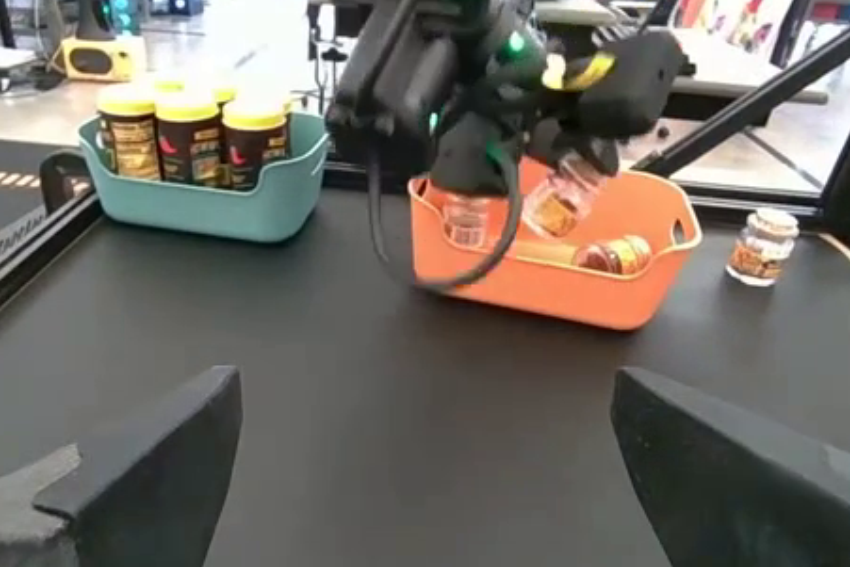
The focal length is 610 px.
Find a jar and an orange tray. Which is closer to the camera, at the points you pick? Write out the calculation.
Jar: at (766, 242), depth ≈ 50.8 cm
Orange tray: at (536, 283), depth ≈ 44.1 cm
Depths: 44.1 < 50.8
Answer: orange tray
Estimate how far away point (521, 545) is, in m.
0.294
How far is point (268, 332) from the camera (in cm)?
42.7
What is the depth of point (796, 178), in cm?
304.8
